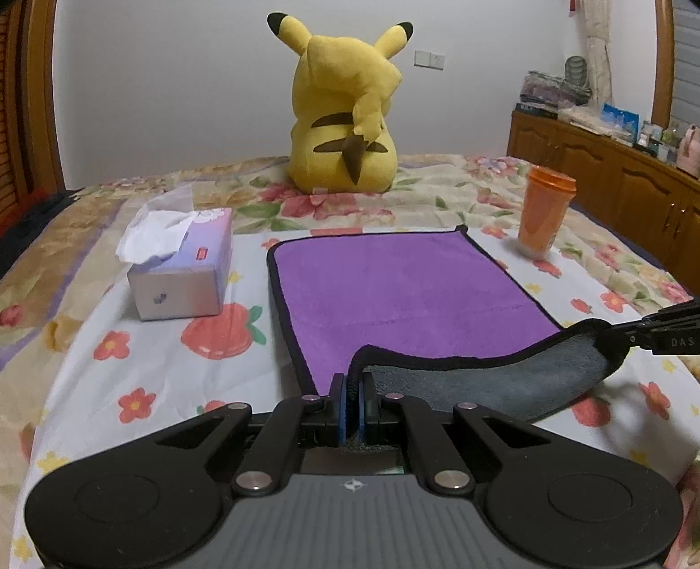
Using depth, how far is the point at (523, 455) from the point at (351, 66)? 663 millimetres
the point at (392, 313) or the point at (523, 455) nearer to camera The point at (523, 455)
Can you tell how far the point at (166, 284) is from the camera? 279 millimetres
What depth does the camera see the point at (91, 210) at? 542 millimetres
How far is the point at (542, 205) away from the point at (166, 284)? 483 millimetres
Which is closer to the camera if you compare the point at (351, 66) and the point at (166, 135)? The point at (351, 66)
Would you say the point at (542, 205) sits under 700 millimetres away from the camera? Yes
